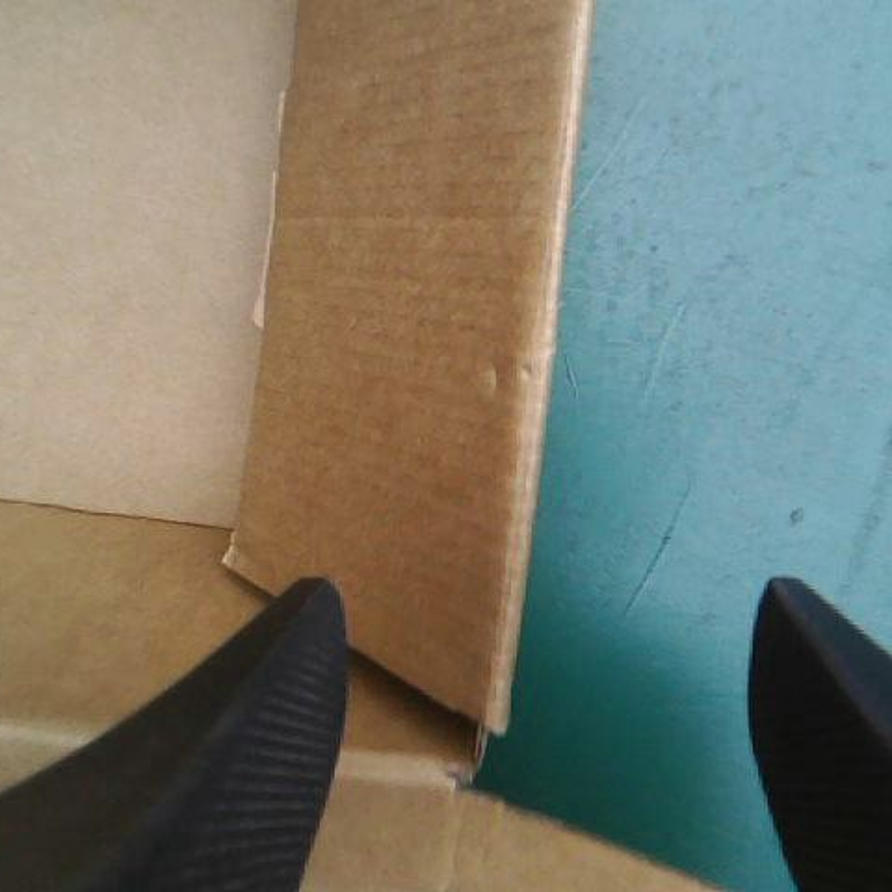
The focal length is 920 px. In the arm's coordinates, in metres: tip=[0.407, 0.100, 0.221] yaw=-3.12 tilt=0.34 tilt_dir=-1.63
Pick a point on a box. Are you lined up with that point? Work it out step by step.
Box: at (138, 437)
Going straight down, the gripper lands at: (537, 600)
Offset right in the picture: about -0.107 m
Offset up in the picture: about 0.017 m
Picture right, in the arm's axes = (cos(yaw), sin(yaw)) = (cos(-3.12), sin(-3.12)) = (-1.000, -0.022)
Picture up, in the arm's axes = (-sin(yaw), cos(yaw)) = (0.022, -1.000)
Move = offset right * picture right + offset up * picture up = -0.107 * (-1.000, -0.022) + 0.017 * (0.022, -1.000) = (0.107, -0.015) m
Target = tip + move = (0.407, 0.100) + (0.107, -0.015) = (0.514, 0.085) m
Length of the move = sqrt(0.107^2 + (-0.015)^2) = 0.108 m
Lined up (within 0.02 m)? 0.108 >= 0.02, so no
